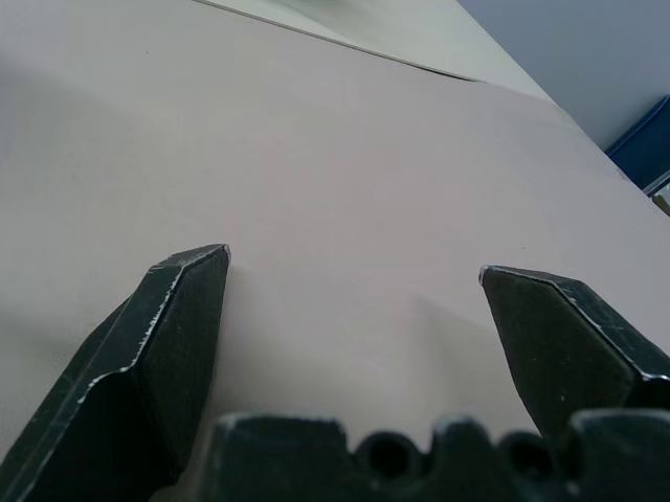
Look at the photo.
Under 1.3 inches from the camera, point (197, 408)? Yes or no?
no
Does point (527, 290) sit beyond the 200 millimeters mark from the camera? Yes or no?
no
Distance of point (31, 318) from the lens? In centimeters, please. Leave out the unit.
8
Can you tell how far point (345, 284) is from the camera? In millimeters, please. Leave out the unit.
119
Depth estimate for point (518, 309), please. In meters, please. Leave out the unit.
0.08
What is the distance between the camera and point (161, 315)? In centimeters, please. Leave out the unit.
6
